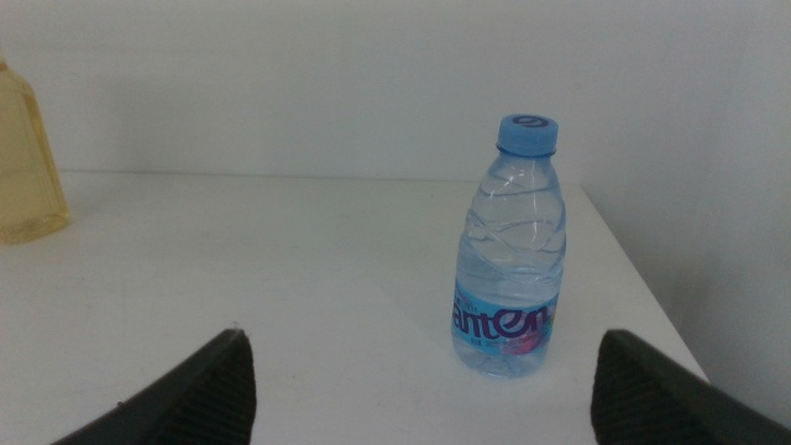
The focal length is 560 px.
Looking through the camera, the blue cap at column 528, row 131 is about 0.30 m away.
The gap between the jaw tips and the bottle at column 512, row 242 is about 0.22 m.
To line up with the blue cap at column 528, row 131, the gripper must shift right.
